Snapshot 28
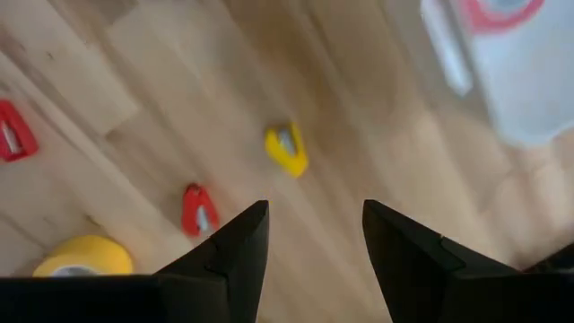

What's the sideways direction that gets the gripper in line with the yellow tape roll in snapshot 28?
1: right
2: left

2

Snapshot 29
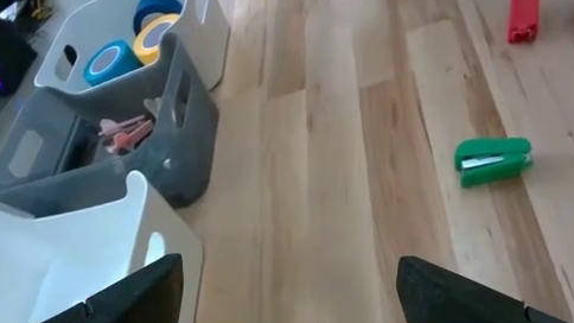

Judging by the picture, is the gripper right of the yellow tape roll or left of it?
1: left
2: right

2

